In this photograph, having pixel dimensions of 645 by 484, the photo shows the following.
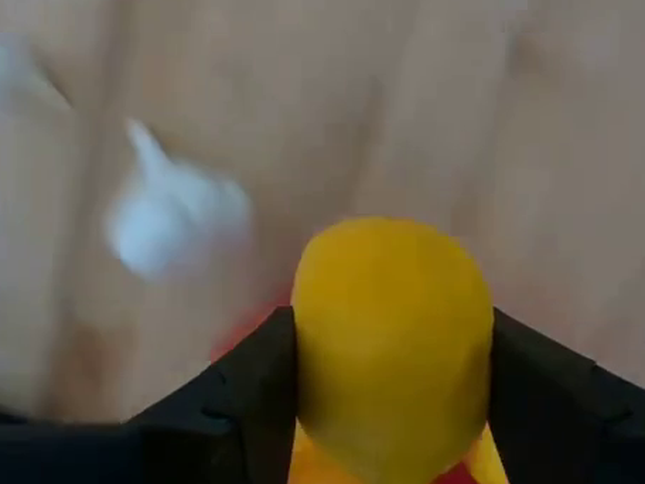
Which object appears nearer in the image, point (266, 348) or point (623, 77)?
point (266, 348)

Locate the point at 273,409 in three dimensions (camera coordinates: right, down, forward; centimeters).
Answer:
(-0.8, 2.8, 7.5)

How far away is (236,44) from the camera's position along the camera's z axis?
21.6 centimetres

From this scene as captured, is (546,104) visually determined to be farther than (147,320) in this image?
No

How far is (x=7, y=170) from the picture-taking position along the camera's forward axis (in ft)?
0.790

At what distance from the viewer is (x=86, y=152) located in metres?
0.235

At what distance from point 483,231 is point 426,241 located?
0.490 ft

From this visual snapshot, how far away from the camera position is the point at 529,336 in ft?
0.270

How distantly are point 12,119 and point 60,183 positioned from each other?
0.121 ft

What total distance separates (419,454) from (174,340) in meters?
0.202

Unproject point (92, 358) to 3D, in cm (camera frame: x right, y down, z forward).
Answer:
(-12.9, 6.6, 26.5)

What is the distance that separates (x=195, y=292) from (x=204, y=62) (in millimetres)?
116

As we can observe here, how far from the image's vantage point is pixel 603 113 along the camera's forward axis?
209 mm

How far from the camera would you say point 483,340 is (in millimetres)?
85

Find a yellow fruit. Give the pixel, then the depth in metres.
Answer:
(389,347), 0.080 metres

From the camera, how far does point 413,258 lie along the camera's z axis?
0.088 metres

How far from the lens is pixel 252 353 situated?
0.079 meters

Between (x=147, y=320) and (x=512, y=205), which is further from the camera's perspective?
(x=147, y=320)
